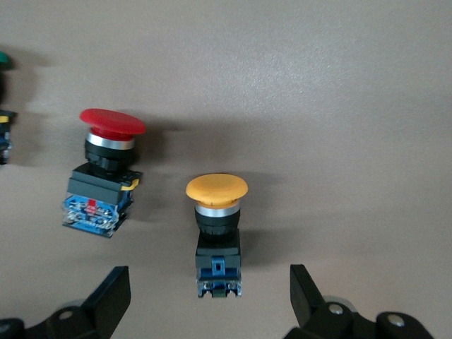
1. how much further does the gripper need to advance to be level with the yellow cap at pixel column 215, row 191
1.0 cm
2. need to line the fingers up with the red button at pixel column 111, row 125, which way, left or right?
left
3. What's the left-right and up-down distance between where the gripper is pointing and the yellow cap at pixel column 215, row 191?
0.4 cm to the right, then 4.6 cm up
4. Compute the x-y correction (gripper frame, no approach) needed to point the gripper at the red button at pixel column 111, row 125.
5.8 cm to the left, then 8.6 cm up
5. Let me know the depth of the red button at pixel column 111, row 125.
16.1 cm
